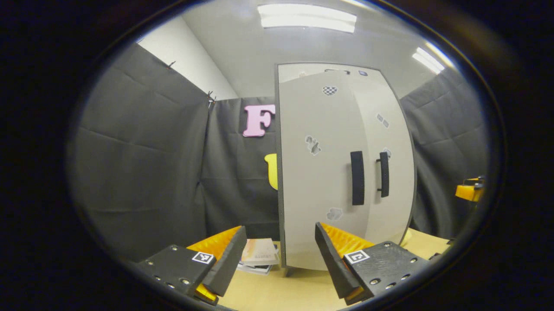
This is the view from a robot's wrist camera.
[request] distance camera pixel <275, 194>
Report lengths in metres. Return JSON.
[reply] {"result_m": 1.161}
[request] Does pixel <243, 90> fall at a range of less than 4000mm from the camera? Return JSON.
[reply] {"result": true}
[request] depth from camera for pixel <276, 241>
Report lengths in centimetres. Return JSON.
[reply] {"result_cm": 105.0}
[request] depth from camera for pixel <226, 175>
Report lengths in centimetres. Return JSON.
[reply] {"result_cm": 115.1}
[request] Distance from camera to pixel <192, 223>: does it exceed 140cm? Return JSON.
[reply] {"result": false}
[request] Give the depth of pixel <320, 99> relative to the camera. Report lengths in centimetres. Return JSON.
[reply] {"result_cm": 42.7}
